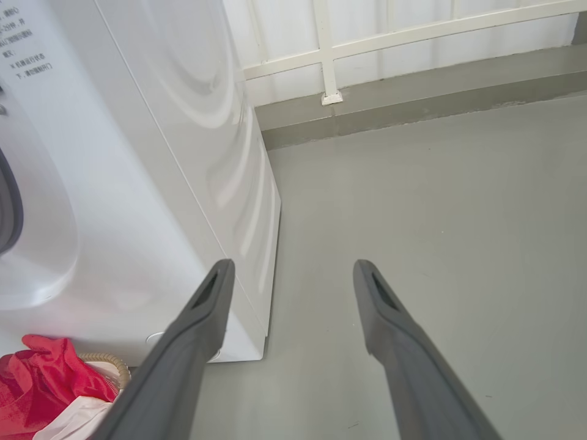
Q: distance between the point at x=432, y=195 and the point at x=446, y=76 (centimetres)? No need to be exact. 57
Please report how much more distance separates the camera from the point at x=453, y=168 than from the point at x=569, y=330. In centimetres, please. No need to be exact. 33
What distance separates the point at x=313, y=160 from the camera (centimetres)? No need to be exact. 91
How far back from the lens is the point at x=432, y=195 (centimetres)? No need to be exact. 68
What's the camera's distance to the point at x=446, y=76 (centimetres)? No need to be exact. 101
